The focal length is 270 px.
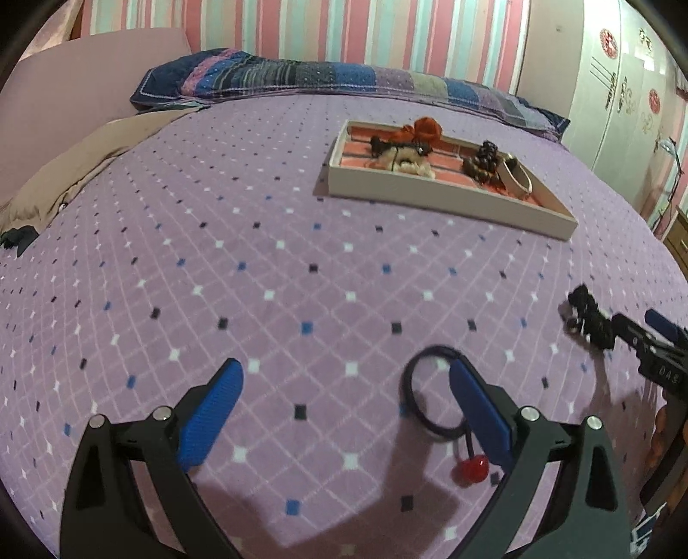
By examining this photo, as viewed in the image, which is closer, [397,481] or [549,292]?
[397,481]

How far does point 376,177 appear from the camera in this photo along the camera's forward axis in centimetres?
24.8

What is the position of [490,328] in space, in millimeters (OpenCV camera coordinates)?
(103, 32, 163)

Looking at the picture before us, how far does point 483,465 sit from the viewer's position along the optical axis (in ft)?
0.312

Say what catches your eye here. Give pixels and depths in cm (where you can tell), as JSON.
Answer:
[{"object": "beige cloth", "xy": [77, 168]}, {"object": "white tray", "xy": [452, 201], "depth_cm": 25.6}]

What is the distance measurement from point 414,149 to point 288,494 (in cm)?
36.2

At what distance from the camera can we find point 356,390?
0.430 ft

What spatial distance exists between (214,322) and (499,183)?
1.326ft

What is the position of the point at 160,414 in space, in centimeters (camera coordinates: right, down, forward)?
(-5.8, 4.2, 6.1)

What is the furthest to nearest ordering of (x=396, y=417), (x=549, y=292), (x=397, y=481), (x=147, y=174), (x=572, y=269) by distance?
(x=147, y=174), (x=572, y=269), (x=549, y=292), (x=396, y=417), (x=397, y=481)

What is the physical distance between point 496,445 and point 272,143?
48.1cm

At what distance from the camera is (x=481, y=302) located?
0.585 ft

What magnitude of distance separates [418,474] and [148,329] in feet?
0.597

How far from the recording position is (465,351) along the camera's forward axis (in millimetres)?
150

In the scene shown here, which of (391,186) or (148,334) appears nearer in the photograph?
(148,334)

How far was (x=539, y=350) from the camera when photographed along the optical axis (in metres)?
0.151

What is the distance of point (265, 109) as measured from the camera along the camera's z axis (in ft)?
2.042

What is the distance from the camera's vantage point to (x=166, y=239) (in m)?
0.202
